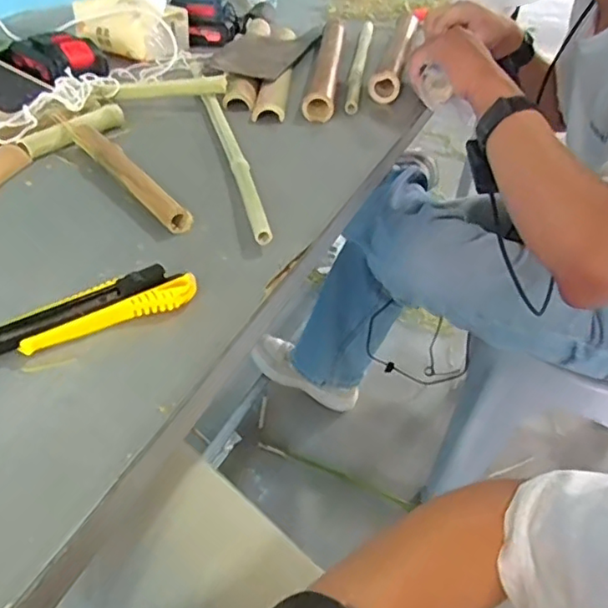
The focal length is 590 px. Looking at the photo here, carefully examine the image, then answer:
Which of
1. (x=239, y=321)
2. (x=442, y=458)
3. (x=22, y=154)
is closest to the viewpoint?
(x=239, y=321)

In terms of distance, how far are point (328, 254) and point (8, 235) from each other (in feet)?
4.39

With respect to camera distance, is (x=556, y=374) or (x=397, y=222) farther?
(x=556, y=374)

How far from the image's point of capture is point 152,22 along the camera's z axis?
0.77 m

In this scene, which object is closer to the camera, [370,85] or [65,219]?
[65,219]

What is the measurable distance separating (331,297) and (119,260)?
747 mm

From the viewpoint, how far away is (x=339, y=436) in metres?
1.36

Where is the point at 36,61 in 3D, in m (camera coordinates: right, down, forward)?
(-0.317, -0.287, 0.698)

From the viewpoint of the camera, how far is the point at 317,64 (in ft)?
2.47

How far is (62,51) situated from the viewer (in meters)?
0.69

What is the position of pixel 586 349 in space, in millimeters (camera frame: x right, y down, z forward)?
(396, 64, 826)

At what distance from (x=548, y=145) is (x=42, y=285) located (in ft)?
1.54

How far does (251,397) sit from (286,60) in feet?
2.60

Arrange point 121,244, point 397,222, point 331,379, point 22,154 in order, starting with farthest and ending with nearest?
point 331,379, point 397,222, point 22,154, point 121,244

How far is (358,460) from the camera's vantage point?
1340 mm

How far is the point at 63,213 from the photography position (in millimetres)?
485

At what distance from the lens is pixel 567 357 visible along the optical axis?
86.0 cm

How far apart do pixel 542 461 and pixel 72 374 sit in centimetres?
133.6

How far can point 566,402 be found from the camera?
3.204 ft

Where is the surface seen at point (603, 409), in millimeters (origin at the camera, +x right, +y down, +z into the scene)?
(483, 170, 951)

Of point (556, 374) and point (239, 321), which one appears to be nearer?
point (239, 321)

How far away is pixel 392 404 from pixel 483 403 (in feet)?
1.25

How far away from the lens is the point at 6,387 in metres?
0.33
